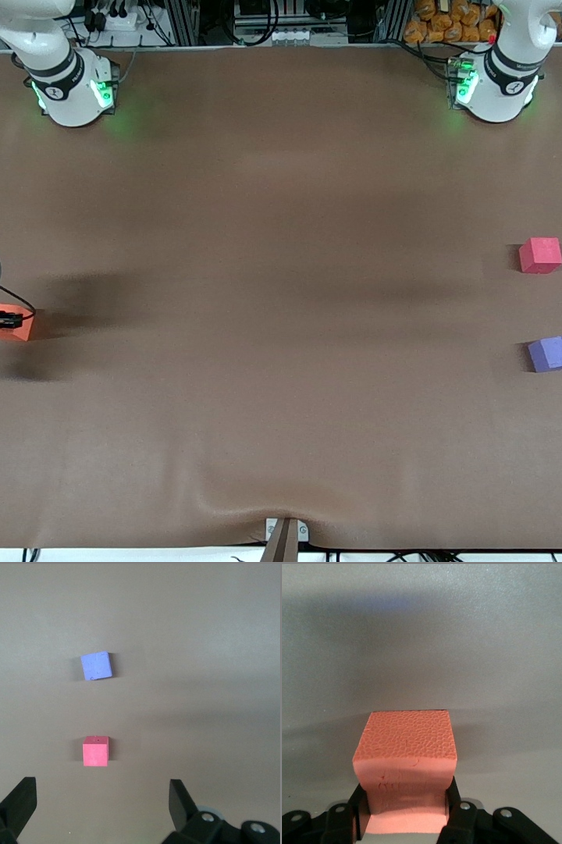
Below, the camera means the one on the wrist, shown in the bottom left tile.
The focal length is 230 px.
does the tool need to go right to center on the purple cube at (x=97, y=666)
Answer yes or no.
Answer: No.
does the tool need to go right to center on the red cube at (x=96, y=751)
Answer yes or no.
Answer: No.
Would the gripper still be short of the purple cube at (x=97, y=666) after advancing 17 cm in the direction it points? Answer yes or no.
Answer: Yes.
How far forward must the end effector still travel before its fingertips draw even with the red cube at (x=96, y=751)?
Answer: 0.392 m.
